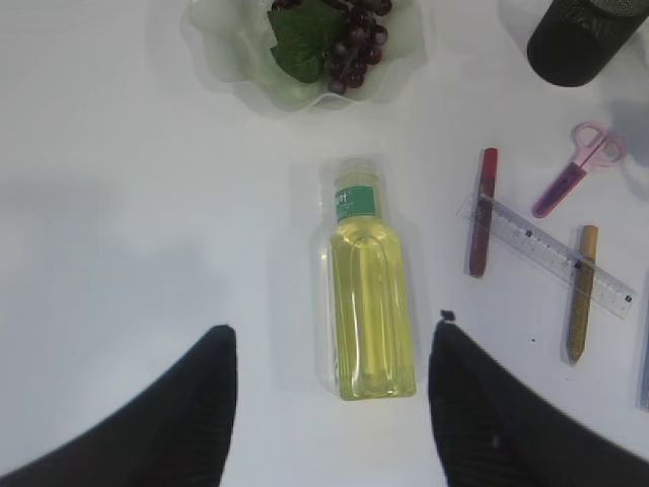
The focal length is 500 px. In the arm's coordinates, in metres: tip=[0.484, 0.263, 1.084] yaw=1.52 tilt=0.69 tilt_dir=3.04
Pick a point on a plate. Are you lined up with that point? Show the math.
Plate: pixel (224, 46)
Spot straight below the gripper: (312, 385)
Offset right in the picture: about -0.091 m
Offset up in the picture: about 0.315 m
Picture right, in the arm's axes = (cos(yaw), sin(yaw)) = (cos(1.52), sin(1.52)) = (0.051, 0.999)
Picture up, in the arm's axes = (-sin(yaw), cos(yaw)) = (-0.999, 0.051)
Move = offset right * picture right + offset up * picture up = -0.091 * (0.051, 0.999) + 0.315 * (-0.999, 0.051) = (-0.319, -0.075) m
Goal = tip + move = (0.484, 0.263) + (-0.319, -0.075) = (0.165, 0.188) m
Length of the move = sqrt((-0.319)^2 + (-0.075)^2) = 0.328 m
Lined up (within 0.02 m)? 0.328 >= 0.02, so no
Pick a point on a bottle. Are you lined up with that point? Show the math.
Bottle: pixel (367, 293)
Spot straight below the gripper: (312, 385)
Offset right in the picture: about 0.043 m
Offset up in the picture: about 0.070 m
Picture right, in the arm's axes = (cos(yaw), sin(yaw)) = (cos(1.52), sin(1.52)) = (0.051, 0.999)
Picture up, in the arm's axes = (-sin(yaw), cos(yaw)) = (-0.999, 0.051)
Move = offset right * picture right + offset up * picture up = 0.043 * (0.051, 0.999) + 0.070 * (-0.999, 0.051) = (-0.068, 0.047) m
Goal = tip + move = (0.484, 0.263) + (-0.068, 0.047) = (0.416, 0.310) m
Length of the move = sqrt((-0.068)^2 + 0.047^2) = 0.083 m
Lined up (within 0.02 m)? 0.083 >= 0.02, so no
